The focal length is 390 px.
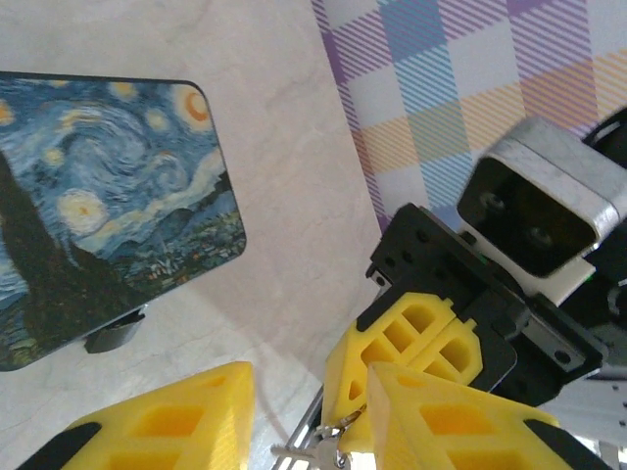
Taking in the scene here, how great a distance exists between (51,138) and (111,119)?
0.116 ft

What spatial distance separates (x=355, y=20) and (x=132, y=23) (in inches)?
17.15

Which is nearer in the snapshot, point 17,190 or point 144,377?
point 17,190

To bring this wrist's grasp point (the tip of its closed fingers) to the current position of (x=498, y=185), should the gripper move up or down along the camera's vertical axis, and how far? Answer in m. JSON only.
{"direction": "up", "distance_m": 0.051}

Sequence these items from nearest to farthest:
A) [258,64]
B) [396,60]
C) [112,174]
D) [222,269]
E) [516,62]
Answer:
[112,174] → [222,269] → [258,64] → [516,62] → [396,60]

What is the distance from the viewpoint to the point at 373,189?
75.4 cm

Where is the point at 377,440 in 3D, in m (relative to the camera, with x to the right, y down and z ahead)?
(0.015, 0.044, 0.082)

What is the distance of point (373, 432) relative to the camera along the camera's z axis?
0.285 feet

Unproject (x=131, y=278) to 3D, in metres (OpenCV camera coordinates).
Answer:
(-0.098, 0.024, 0.213)

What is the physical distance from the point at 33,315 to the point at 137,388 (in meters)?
0.137

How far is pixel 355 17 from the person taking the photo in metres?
0.640

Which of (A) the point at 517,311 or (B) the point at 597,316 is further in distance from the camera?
(B) the point at 597,316

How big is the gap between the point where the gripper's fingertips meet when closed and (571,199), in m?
0.088

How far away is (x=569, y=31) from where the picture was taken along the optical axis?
52.5 cm

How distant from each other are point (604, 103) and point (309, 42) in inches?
17.05

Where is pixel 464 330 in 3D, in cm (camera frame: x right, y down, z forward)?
(6.1, 3.6, 14.8)

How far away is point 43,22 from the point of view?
0.262m

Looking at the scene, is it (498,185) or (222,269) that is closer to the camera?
(498,185)

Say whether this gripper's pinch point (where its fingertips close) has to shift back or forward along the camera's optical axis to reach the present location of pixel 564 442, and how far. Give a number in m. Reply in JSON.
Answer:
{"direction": "back", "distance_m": 0.035}

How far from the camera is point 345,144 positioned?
0.624 metres

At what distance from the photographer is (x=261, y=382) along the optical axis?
1.300 feet

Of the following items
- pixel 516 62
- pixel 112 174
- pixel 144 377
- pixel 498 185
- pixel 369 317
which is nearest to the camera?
pixel 498 185

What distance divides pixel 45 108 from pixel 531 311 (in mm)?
243

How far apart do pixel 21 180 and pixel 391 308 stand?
0.570ft

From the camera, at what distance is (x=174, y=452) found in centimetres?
5.7

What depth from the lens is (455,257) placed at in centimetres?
16.6

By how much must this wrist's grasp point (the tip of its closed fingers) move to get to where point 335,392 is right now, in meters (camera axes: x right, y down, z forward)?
(0.009, 0.023, 0.050)
